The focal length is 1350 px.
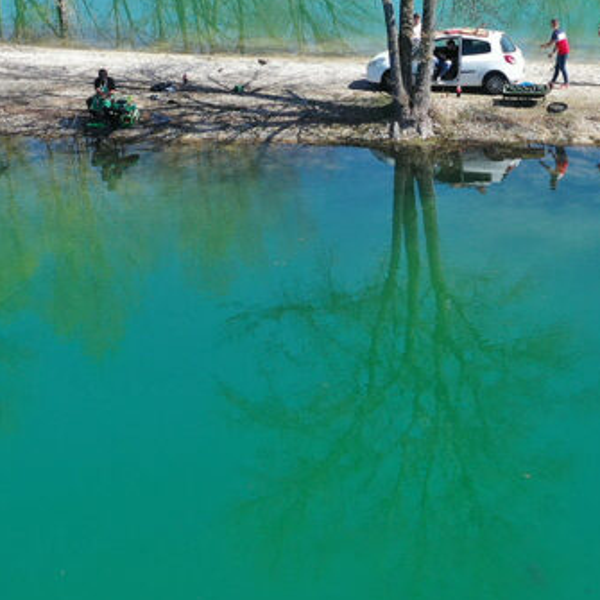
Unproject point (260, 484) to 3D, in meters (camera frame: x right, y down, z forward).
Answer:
(-0.50, 2.33, 17.28)

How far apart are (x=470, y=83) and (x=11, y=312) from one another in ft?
40.0

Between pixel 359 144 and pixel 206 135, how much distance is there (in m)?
3.27

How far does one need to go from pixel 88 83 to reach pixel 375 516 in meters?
16.9

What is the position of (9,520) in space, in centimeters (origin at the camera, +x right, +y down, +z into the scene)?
(-354, 268, 1663)

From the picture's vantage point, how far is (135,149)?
27997 mm

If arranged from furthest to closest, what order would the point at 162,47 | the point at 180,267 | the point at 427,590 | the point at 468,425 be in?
the point at 162,47
the point at 180,267
the point at 468,425
the point at 427,590

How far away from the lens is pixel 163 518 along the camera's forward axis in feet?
54.3

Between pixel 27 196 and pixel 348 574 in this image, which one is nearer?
pixel 348 574

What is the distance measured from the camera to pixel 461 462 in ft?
58.6

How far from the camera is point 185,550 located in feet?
52.4

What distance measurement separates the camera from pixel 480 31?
1148 inches

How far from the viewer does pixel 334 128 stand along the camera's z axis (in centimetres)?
2818

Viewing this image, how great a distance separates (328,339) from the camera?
21.0 metres

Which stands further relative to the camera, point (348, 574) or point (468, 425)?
point (468, 425)

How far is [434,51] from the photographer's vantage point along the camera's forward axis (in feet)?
94.5

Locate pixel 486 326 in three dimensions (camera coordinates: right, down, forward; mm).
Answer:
(2897, 413, 21050)

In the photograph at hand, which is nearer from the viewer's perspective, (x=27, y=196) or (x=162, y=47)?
(x=27, y=196)

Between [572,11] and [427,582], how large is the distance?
972 inches

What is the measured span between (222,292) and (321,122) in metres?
7.42

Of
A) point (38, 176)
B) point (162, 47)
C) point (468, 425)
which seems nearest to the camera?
point (468, 425)

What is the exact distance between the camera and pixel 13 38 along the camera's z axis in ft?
117

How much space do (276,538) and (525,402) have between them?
468 cm
